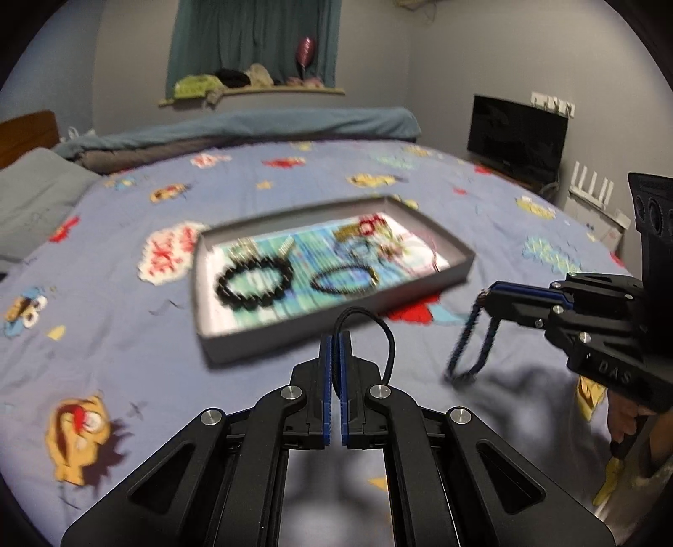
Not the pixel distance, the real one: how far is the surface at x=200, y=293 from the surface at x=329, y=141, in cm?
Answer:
~100.2 centimetres
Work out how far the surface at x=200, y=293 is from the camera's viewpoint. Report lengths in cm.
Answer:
~23.2 centimetres
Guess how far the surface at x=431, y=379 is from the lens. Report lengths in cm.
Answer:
~18.1 centimetres
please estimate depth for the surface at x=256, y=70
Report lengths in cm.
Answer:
~177.4 centimetres
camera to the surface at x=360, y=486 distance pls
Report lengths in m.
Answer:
~0.118 metres
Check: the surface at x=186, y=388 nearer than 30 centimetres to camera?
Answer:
yes
